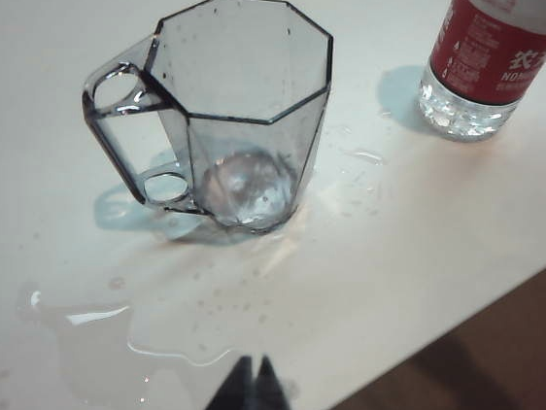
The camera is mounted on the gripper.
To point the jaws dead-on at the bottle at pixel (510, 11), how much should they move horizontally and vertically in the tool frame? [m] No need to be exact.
right by 0.12 metres / up by 0.05 metres

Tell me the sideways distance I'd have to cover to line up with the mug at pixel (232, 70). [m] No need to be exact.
left by 0.03 metres

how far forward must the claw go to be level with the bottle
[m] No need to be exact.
0.18 metres

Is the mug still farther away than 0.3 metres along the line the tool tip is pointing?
no

